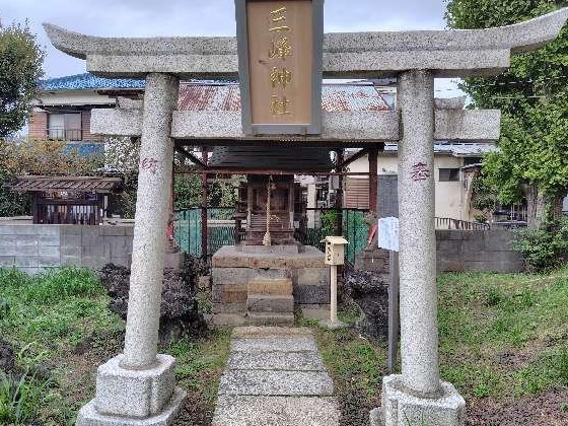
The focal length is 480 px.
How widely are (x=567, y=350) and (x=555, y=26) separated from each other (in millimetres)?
3262

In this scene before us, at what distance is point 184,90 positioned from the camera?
9755mm

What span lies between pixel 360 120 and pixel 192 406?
129 inches

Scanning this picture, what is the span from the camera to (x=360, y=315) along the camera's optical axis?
8.21 metres

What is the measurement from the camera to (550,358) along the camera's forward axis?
5.21 meters

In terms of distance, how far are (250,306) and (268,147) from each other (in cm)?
327

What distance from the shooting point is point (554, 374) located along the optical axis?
484cm

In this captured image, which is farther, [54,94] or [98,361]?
[54,94]

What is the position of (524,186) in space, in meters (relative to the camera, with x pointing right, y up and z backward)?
(6.29, 0.70, -12.70)

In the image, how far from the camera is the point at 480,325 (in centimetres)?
727

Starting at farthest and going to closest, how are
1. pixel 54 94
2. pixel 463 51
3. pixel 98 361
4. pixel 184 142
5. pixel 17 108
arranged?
pixel 54 94 > pixel 17 108 > pixel 184 142 > pixel 98 361 > pixel 463 51

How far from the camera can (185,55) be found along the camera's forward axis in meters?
4.37

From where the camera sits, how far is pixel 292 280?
881 centimetres

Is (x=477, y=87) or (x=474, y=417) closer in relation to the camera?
(x=474, y=417)

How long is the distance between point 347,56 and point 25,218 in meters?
15.9

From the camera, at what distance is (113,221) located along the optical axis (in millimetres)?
17086

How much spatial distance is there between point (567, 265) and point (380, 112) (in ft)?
30.0

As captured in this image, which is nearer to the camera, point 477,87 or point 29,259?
point 29,259

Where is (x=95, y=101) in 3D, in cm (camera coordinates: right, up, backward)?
(-1063, 627, -2678)

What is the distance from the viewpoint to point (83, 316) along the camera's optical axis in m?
7.79

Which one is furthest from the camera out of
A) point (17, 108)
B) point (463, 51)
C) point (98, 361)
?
point (17, 108)

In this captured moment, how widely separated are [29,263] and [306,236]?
6847 mm

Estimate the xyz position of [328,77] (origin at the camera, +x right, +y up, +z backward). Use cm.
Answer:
(41, 128, -454)
